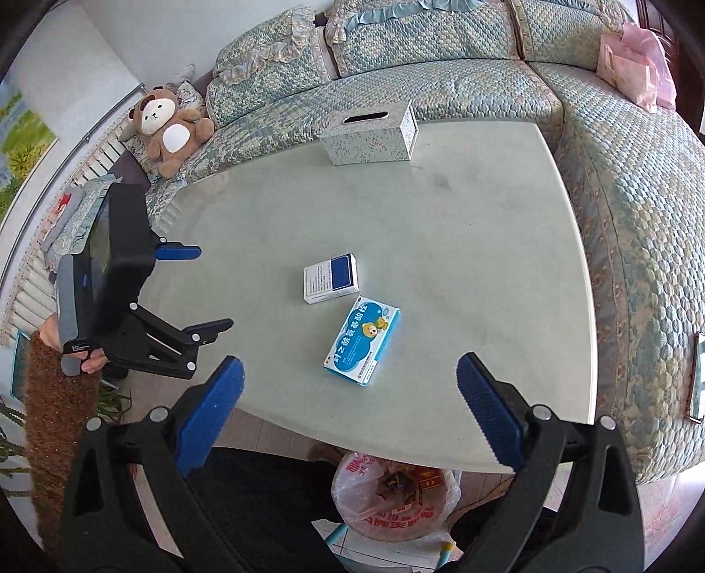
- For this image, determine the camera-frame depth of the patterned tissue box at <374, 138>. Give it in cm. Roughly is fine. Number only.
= 50
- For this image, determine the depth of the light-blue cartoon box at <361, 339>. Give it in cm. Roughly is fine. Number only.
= 35
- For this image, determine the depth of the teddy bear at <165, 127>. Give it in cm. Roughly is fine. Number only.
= 127
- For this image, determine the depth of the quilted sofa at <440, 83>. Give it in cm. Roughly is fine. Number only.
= 77
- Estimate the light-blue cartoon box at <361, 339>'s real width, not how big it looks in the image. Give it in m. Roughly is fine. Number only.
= 0.07
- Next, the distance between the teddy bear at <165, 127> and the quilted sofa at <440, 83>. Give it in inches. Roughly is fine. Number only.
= 67
